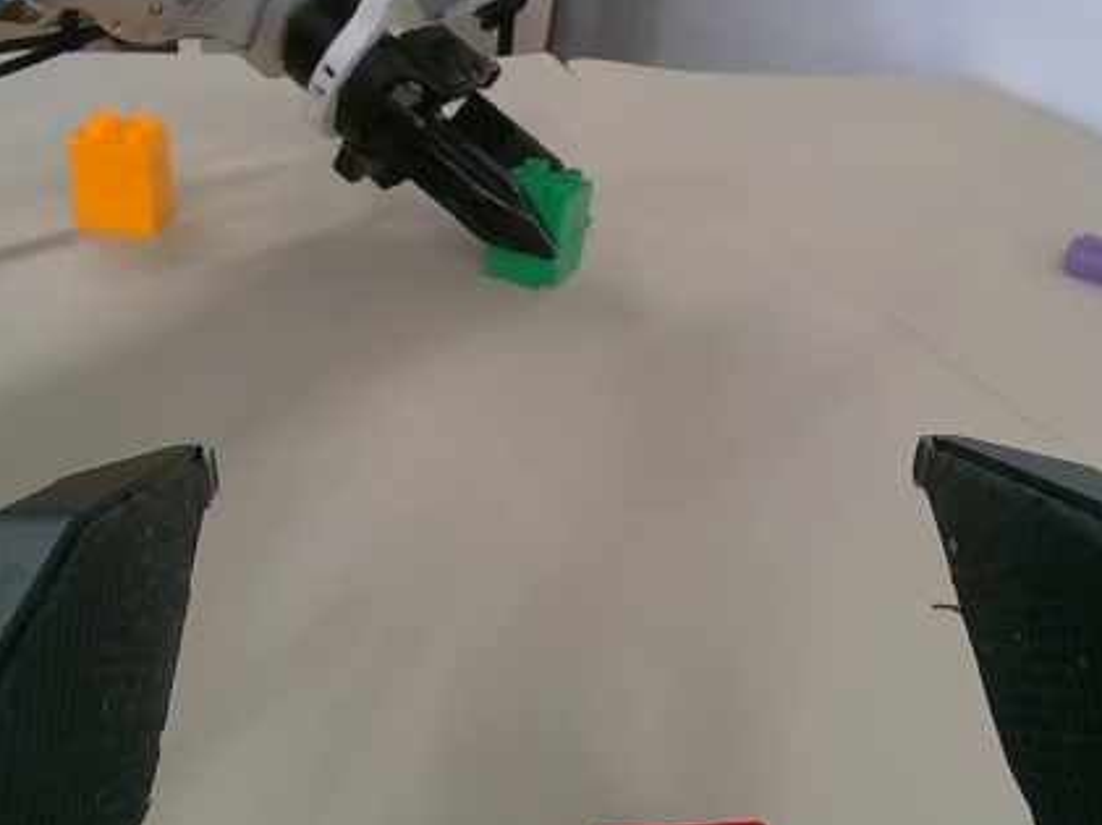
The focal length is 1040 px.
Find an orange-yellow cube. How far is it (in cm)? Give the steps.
Location: (116, 158)
Opposite edges: (120, 119), (120, 231)
Apparent span = 231 - 119 = 112 px
Actual span ~ 4.3 cm
Distance from the camera = focal length * actual span / apparent span = 1040 * 4.3 / 112 = 39.9 cm
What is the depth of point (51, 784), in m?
0.066
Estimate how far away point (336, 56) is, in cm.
39.0
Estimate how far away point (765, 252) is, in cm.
48.5
